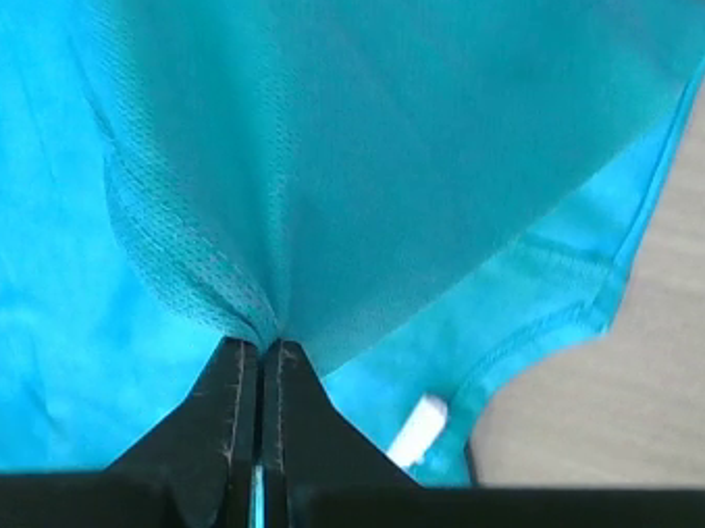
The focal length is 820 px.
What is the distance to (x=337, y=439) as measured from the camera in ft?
0.308

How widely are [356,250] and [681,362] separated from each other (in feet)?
0.476

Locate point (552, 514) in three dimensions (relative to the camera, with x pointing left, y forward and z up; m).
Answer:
(-0.008, 0.036, -0.011)

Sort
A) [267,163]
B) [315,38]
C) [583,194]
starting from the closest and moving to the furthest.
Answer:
[267,163]
[315,38]
[583,194]

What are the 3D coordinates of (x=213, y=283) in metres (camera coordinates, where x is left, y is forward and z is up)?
(0.025, 0.146, -0.004)

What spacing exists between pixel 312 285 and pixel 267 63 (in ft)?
0.187

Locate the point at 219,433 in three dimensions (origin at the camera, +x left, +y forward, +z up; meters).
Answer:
(0.016, 0.094, -0.020)

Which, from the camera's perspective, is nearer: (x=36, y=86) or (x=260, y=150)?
(x=260, y=150)

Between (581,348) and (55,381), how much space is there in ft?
0.863

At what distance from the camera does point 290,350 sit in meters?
0.130

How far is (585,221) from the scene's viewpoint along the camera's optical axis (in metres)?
0.259

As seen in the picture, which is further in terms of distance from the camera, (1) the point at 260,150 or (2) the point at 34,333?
(2) the point at 34,333

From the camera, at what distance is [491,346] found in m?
0.292

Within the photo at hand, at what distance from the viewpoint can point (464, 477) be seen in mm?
321

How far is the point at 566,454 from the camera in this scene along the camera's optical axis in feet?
1.018

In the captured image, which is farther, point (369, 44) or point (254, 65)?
point (369, 44)

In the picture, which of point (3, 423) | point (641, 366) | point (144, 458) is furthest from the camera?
point (3, 423)

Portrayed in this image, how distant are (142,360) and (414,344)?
14.5cm

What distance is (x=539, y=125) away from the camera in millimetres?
217

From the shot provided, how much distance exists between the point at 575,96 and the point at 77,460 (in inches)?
12.98

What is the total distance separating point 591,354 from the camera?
28.7 cm

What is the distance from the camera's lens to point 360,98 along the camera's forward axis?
7.88 inches

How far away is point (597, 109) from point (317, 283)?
0.097 metres
